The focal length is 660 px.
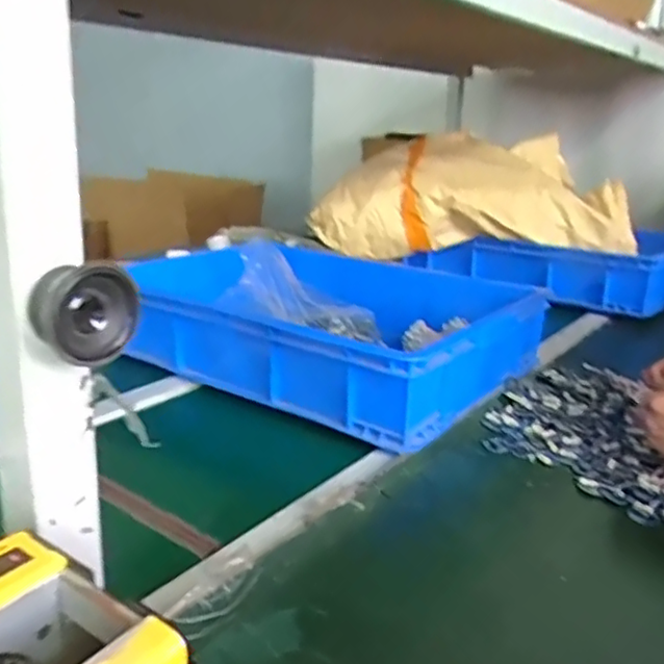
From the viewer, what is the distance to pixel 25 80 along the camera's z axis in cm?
31.5

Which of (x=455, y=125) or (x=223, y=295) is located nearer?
(x=223, y=295)

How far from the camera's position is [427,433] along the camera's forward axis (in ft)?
2.496

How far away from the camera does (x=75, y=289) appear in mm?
341

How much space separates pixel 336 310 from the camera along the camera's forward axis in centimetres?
102.0

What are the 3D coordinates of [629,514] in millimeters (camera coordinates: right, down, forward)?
(294, 181, 654)

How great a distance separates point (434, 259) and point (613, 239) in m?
0.372

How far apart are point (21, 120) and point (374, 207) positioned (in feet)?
3.624

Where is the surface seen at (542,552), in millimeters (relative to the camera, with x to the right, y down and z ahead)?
(188, 196, 589)

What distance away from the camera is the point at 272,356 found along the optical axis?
0.807 meters

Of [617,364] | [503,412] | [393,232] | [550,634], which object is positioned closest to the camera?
[550,634]

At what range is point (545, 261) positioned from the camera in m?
1.326

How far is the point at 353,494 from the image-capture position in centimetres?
64.0

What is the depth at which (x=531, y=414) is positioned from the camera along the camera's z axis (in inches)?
33.01

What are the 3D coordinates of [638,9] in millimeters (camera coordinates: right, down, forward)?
(577, -607, 1246)

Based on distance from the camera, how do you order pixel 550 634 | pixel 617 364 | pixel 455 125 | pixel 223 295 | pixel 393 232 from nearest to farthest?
pixel 550 634 → pixel 223 295 → pixel 617 364 → pixel 393 232 → pixel 455 125

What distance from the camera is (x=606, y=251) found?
1331 millimetres

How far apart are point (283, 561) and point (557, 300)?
94.2 cm

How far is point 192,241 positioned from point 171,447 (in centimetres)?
179.9

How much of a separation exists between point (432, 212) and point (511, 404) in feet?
2.141

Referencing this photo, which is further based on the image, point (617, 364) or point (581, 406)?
point (617, 364)

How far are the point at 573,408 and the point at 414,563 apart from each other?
383 millimetres
